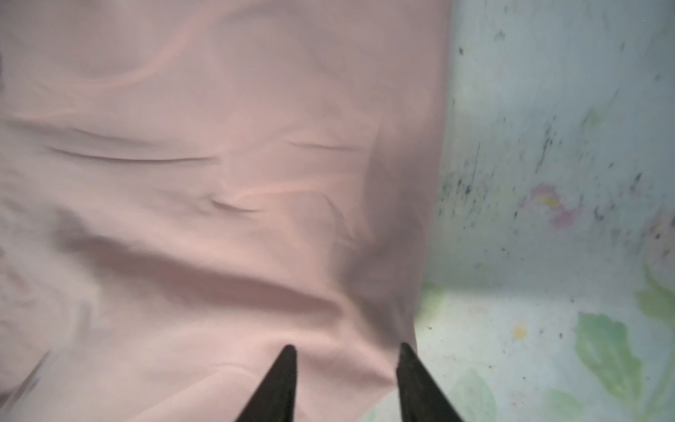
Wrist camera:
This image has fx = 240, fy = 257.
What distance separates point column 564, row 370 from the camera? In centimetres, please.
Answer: 13.3cm
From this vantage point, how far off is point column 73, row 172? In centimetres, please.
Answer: 14.2cm
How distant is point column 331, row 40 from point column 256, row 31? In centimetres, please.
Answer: 4.1cm
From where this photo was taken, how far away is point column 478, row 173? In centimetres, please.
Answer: 13.3cm
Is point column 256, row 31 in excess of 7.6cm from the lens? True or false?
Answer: true
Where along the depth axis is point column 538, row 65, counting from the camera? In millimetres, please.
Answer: 126mm
